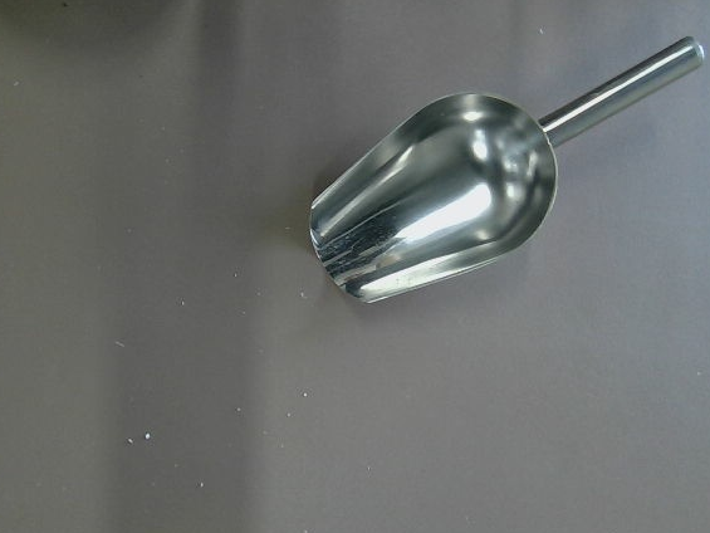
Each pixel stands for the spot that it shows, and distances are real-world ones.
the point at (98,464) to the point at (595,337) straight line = 12.7 inches
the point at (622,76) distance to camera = 13.2 inches
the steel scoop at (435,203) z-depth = 13.3 inches
